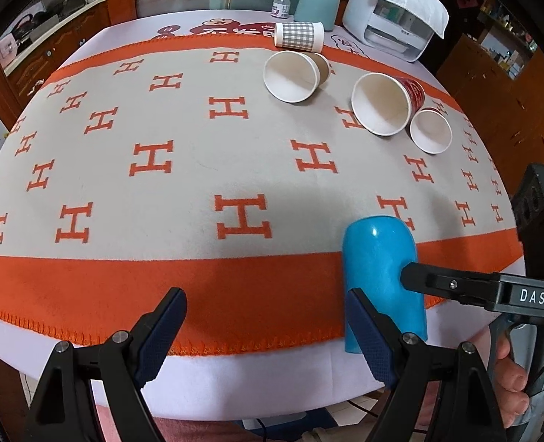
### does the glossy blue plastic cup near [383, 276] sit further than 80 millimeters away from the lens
yes

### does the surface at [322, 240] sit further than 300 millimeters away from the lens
no

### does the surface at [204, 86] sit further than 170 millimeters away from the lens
yes

